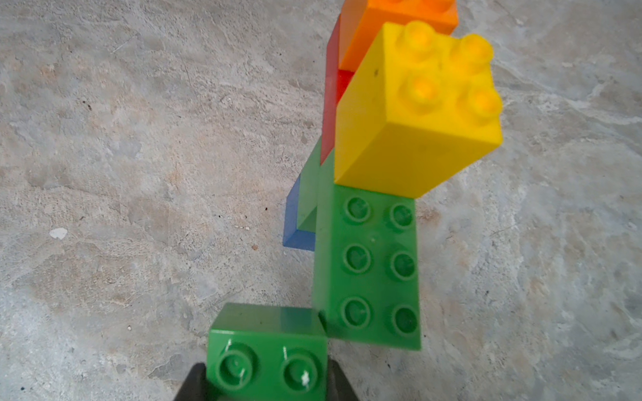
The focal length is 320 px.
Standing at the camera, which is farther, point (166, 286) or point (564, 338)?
point (564, 338)

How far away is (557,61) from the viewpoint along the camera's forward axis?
1.135 ft

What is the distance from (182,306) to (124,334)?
34 mm

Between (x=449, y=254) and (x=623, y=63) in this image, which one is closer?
(x=449, y=254)

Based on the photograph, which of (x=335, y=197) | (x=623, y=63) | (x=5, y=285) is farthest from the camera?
(x=623, y=63)

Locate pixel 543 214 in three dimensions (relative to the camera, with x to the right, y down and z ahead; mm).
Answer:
(161, 9, 279)

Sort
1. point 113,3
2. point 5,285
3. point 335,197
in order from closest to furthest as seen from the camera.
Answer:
1. point 335,197
2. point 5,285
3. point 113,3

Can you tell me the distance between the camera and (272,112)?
0.791 ft

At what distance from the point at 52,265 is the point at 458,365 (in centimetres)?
25.0

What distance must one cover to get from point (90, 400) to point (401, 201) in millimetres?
180

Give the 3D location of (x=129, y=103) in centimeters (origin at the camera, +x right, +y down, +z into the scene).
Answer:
(-13.7, -6.5, 21.0)

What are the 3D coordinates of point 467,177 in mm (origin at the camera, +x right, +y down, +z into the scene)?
(107, -17, 271)

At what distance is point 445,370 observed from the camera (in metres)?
0.22

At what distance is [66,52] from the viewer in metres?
0.21

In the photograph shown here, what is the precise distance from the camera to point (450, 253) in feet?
0.80

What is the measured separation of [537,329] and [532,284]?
2.7cm

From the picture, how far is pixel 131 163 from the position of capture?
19.7 cm

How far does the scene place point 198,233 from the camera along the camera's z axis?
197mm

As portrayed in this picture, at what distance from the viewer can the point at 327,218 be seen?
0.12 m

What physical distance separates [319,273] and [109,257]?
13.9cm

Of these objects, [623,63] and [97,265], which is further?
[623,63]

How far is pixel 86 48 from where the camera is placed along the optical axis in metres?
0.21

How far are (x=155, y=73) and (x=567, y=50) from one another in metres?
0.38
